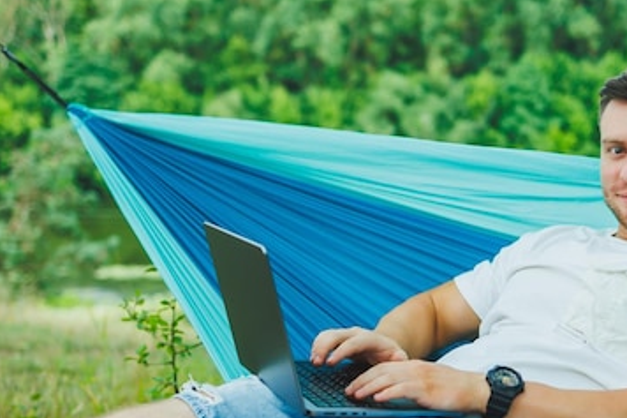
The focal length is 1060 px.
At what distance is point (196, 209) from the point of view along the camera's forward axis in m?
2.11

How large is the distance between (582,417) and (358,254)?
2.54ft

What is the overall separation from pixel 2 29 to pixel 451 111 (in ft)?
21.9

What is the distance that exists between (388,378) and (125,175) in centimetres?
92

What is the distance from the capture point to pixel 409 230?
2.02 m

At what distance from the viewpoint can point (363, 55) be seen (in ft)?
49.3

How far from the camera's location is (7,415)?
2896 mm

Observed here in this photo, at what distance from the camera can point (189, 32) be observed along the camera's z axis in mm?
15881

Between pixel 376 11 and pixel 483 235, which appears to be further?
pixel 376 11

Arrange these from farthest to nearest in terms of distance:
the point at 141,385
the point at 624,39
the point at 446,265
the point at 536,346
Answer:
the point at 624,39
the point at 141,385
the point at 446,265
the point at 536,346

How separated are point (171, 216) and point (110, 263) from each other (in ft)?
32.0

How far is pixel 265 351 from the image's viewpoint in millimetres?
1443

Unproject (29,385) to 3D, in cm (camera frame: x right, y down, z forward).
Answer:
(-94, 58, 357)

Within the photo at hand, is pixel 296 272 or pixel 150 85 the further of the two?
pixel 150 85

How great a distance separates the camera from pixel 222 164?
2107 millimetres

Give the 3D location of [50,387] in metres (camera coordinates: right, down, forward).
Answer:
(-0.78, 0.53, 3.22)

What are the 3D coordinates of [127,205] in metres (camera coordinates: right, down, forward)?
(-0.37, -0.01, 2.14)

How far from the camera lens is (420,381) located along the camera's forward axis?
1.38 m

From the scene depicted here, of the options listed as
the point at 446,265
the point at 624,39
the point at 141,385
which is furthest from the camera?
the point at 624,39

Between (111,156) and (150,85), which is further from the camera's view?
(150,85)

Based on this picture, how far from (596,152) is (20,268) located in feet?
24.0

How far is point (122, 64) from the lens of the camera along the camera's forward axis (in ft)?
51.4

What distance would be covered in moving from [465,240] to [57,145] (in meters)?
11.2
